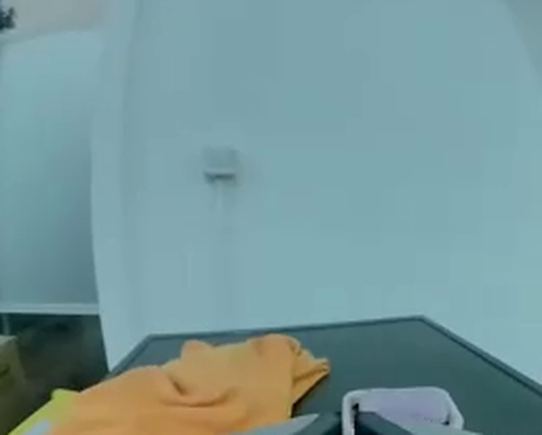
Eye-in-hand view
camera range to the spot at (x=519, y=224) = 91.9 cm
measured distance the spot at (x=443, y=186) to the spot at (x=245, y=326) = 76.1 cm
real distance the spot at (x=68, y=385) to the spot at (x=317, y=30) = 168.4 cm
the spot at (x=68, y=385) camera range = 123.7 cm
